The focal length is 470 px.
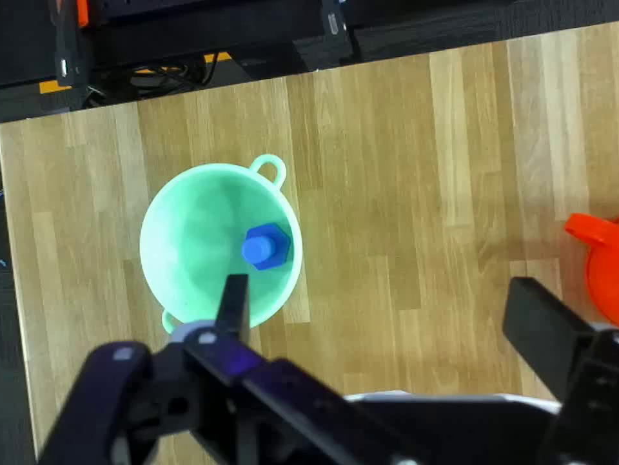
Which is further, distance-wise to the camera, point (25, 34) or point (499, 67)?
point (25, 34)

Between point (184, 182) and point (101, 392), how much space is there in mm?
360

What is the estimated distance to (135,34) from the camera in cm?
48.5

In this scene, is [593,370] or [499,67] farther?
[499,67]

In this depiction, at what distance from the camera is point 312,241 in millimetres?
479

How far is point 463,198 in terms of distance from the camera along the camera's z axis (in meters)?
0.454

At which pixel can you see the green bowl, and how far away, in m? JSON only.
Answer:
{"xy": [162, 233], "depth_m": 0.458}

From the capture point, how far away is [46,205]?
52.4 cm

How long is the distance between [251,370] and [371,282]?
0.385 meters

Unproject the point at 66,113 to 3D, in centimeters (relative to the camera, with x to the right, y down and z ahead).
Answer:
(-26.7, -13.0, 51.3)

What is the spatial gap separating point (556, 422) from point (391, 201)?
1.284 ft

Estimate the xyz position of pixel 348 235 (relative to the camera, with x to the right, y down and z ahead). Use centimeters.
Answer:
(3.9, 0.3, 47.3)

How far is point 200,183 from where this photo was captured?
44.7 cm

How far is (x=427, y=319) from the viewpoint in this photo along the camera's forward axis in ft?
1.530

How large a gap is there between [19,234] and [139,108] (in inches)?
8.10

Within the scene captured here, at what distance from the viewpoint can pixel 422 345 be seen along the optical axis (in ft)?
1.539

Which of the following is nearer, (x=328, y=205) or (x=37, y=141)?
(x=328, y=205)

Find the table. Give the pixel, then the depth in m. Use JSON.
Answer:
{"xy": [369, 129], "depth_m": 0.463}

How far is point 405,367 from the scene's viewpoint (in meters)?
0.473
